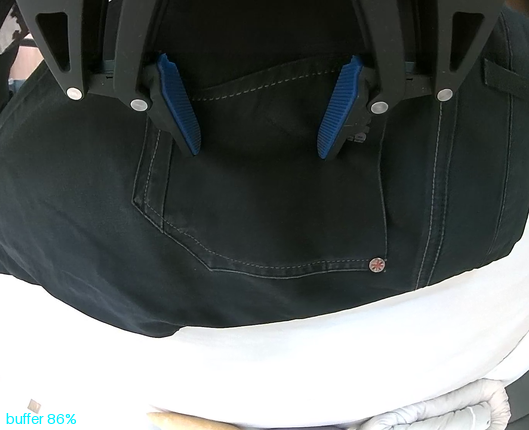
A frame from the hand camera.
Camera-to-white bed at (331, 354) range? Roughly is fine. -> 25 cm.
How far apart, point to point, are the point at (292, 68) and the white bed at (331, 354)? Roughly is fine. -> 29 cm.
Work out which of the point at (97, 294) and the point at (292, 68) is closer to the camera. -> The point at (292, 68).
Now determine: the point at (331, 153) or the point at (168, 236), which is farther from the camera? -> The point at (168, 236).
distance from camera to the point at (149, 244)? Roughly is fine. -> 15 cm.
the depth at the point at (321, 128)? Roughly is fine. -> 11 cm.
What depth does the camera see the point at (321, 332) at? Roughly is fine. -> 22 cm.
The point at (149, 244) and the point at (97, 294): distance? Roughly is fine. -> 10 cm.
